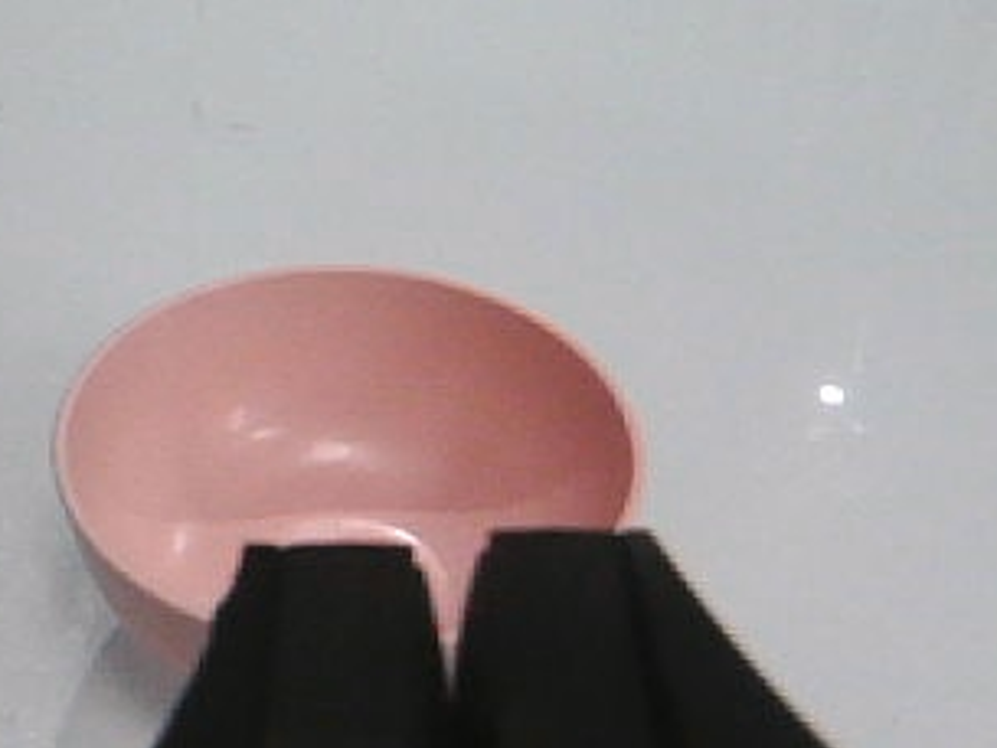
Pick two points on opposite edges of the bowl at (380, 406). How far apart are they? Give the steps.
Actual size: about 13.1 cm
Opposite edges: (61, 482), (631, 433)
Size in pixels = sqrt((631 - 61)^2 + (482 - 433)^2) = 572 px
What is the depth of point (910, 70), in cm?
68.0
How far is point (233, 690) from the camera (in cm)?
10.1
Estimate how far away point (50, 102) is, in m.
0.603
